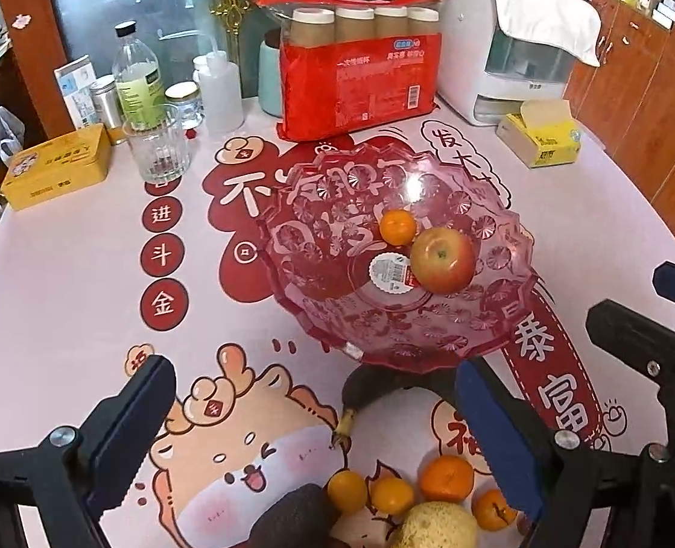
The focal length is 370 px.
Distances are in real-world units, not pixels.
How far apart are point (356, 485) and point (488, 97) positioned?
1.938 feet

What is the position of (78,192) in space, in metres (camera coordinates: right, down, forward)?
(-0.382, -0.118, 0.443)

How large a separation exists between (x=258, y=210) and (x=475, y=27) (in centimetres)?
44.3

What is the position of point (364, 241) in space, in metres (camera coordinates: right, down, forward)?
(0.031, -0.037, 0.425)

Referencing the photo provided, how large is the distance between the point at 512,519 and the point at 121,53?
712 mm

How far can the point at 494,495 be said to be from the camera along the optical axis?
0.247 m

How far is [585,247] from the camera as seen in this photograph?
454 mm

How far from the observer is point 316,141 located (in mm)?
533

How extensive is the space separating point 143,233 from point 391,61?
421 mm

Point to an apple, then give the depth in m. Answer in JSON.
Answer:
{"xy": [442, 260], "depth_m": 0.351}

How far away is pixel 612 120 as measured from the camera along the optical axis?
1527mm

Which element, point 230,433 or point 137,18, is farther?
point 137,18

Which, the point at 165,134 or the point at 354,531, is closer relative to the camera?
the point at 354,531

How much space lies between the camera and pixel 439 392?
0.324 metres

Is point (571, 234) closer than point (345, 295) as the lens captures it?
No

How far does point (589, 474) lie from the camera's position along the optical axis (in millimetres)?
58

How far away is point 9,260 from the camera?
364 millimetres

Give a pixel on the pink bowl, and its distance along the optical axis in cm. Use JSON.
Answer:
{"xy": [313, 272], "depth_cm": 37.6}

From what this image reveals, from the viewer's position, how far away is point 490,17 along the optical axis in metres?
0.417
